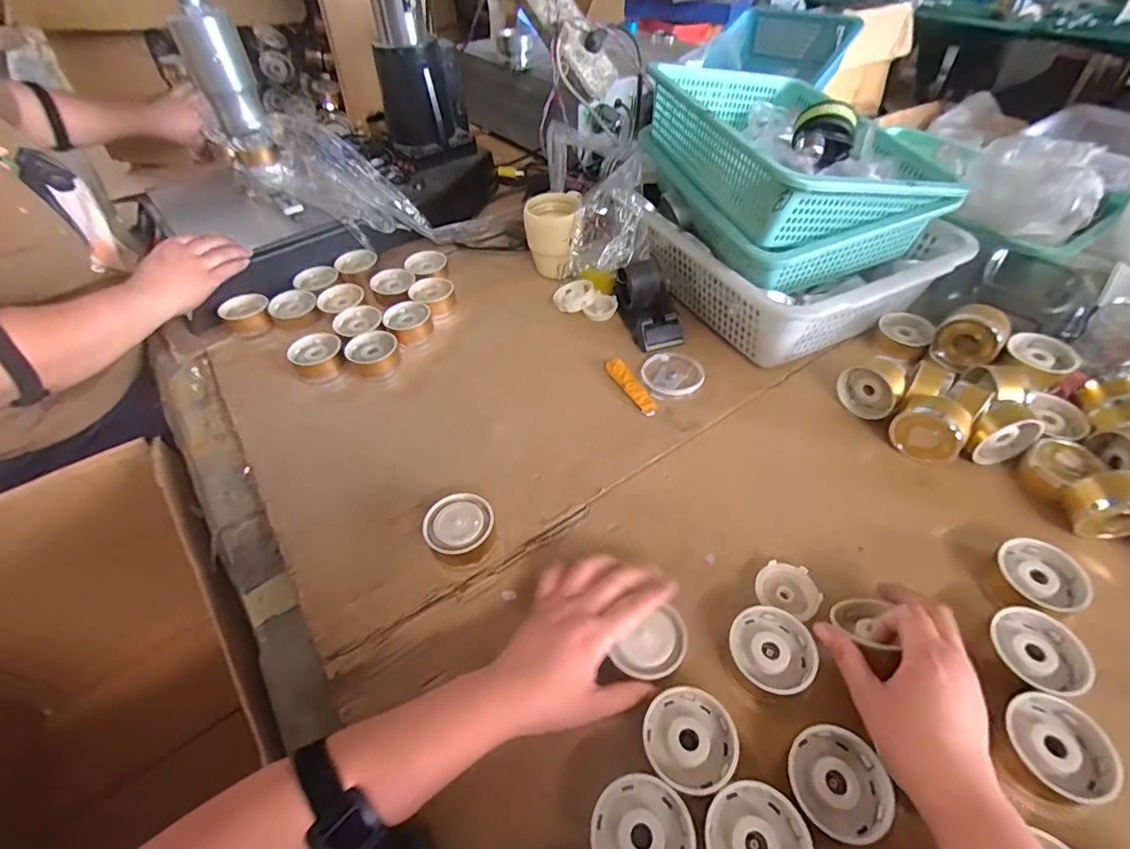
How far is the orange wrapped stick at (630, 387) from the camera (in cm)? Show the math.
Edge pixels: (608, 359), (654, 415)
Actual size ≈ 9.1 cm
Size in pixels = √((654 - 608)² + (415 - 359)²) = 72 px
Focal length ≈ 520 px
Distance = focal length × actual size / size in pixels = 520 × 9.1 / 72 = 65.7 cm
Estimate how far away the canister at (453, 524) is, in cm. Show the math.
Edge pixels: (421, 527), (494, 527)
Actual size ≈ 7.2 cm
Size in pixels = 494 - 421 = 73 px
Distance = focal length × actual size / size in pixels = 520 × 7.2 / 73 = 51.3 cm
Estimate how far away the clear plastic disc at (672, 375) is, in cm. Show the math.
Edge pixels: (639, 375), (705, 375)
Actual size ≈ 8.5 cm
Size in pixels = 705 - 639 = 66 px
Distance = focal length × actual size / size in pixels = 520 × 8.5 / 66 = 67.0 cm
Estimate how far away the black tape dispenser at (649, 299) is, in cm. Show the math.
Edge pixels: (631, 262), (666, 348)
Actual size ≈ 12.8 cm
Size in pixels = √((666 - 631)² + (348 - 262)²) = 93 px
Distance = focal length × actual size / size in pixels = 520 × 12.8 / 93 = 71.6 cm
